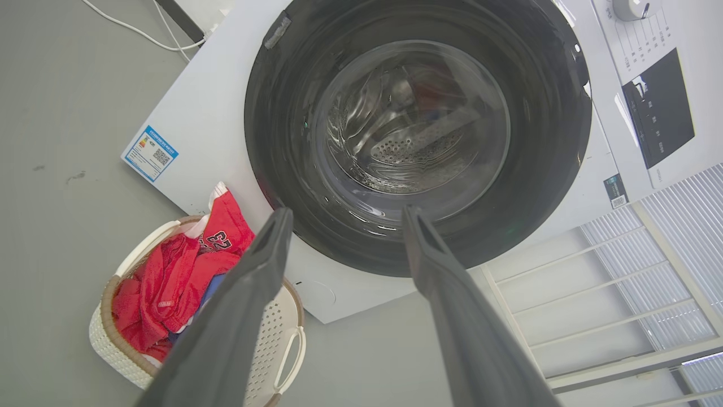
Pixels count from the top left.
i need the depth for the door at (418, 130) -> around 46.2 cm
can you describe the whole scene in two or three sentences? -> a white front-loader with a big dark round door fills much of the tilted view, and two grey gripper fingers reach in from the bottom edge. a light-coloured basket holding red clothes and a bit of something blue sits on the grey floor next to it. on the other side there's a white frame with bars, and a white cable lies on the floor near the top.
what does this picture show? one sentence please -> a gripper is held in front of a white front-loading washing machine, with a basket of red clothes on the floor beside it.
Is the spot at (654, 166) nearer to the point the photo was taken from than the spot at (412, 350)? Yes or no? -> yes
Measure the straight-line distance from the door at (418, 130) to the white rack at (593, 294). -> around 179.2 cm
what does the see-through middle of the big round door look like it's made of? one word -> glass
